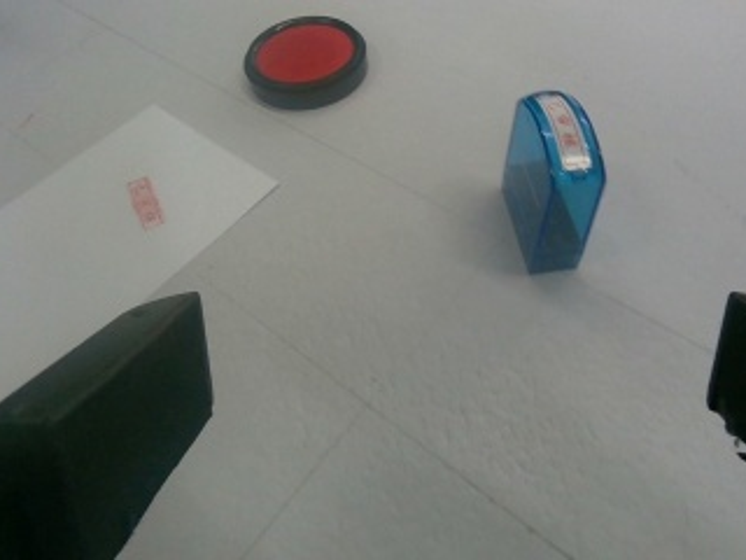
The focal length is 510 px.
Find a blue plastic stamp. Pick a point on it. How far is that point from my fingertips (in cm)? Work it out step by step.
Where the fingertips would meet: pixel (451, 308), depth ~ 11.2 cm
Blue plastic stamp: pixel (556, 164), depth ~ 17.0 cm
Ahead = object depth - fingertip depth = 17.0 - 11.2 = 5.8 cm
Right of the fingertips ~ 4.0 cm
Down from the fingertips ~ -4.5 cm
Straight-line distance = sqrt(ahead**2 + right**2 + down**2) = sqrt(5.8**2 + 4.0**2 + (-4.5)**2) = 8.4 cm
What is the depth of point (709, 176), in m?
0.234
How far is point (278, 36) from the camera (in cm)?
29.4
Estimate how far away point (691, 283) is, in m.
0.205
